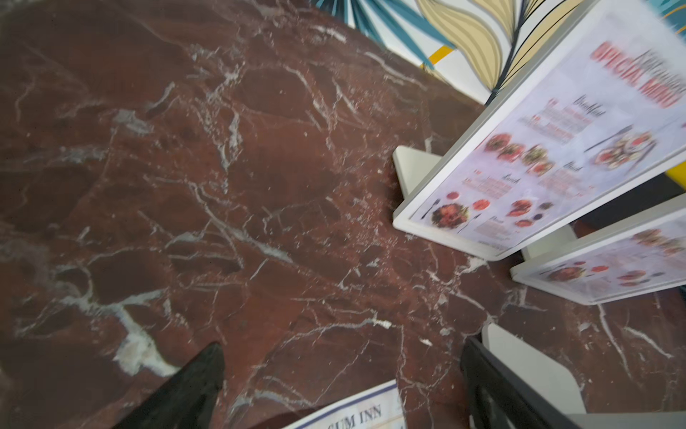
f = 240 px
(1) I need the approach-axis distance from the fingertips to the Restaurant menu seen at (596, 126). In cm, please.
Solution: ~12.6cm
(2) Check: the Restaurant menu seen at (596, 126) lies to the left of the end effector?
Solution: Nope
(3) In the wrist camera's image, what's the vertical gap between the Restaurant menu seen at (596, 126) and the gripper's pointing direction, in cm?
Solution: Up: 6.2cm
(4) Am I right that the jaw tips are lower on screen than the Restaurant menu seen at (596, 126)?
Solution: Yep
